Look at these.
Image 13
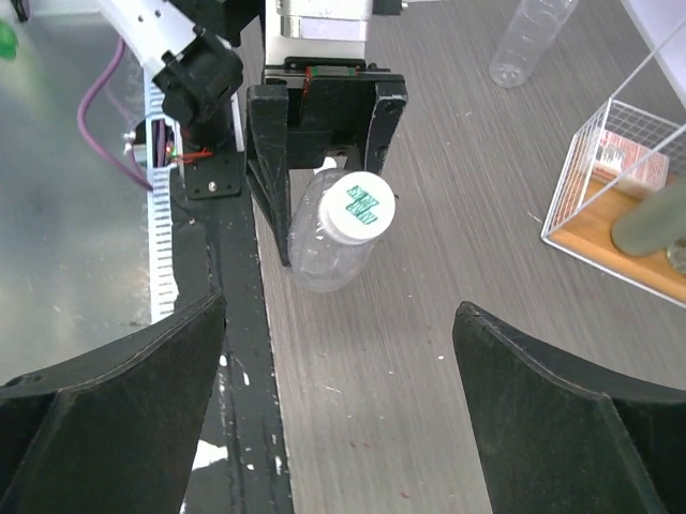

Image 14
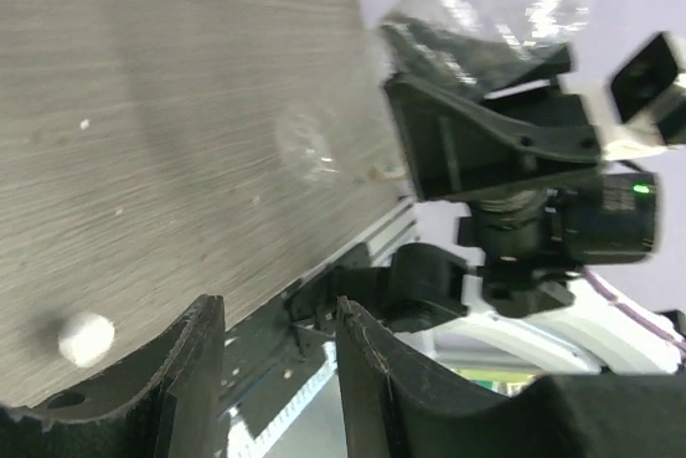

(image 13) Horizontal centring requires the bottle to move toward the left.
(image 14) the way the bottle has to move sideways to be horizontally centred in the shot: left.
